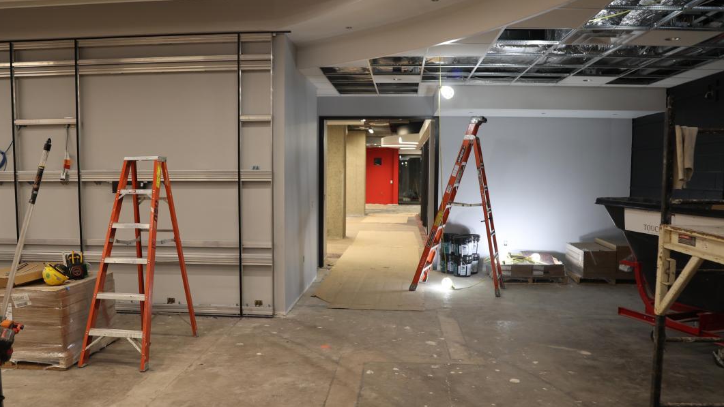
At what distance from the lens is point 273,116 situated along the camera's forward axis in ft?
15.4

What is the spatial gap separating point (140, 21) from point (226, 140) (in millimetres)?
1453

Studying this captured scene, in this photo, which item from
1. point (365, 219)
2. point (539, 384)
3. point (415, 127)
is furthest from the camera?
point (365, 219)

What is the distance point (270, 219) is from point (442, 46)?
252 centimetres

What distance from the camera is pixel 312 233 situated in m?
6.31

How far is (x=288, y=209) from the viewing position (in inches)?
193

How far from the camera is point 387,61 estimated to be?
532cm

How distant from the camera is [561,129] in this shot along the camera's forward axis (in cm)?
726

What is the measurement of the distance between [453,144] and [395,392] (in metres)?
4.84

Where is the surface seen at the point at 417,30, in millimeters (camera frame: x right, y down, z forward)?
(534, -1683, 4433)

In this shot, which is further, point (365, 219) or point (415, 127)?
point (365, 219)

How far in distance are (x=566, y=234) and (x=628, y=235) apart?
8.11 ft

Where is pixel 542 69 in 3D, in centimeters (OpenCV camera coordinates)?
(227, -169, 578)

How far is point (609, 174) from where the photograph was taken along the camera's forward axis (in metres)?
7.24

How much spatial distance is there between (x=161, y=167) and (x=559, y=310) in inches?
174

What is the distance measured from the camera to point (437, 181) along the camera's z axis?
282 inches

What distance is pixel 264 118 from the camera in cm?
467

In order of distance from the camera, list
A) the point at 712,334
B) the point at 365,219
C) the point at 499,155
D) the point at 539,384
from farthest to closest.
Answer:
the point at 365,219
the point at 499,155
the point at 712,334
the point at 539,384

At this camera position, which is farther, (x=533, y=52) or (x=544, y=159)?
(x=544, y=159)

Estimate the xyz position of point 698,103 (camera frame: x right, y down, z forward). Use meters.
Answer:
(4.39, -1.31, 6.05)

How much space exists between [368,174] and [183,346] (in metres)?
19.3

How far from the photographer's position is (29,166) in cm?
490

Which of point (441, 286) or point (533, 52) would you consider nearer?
point (533, 52)
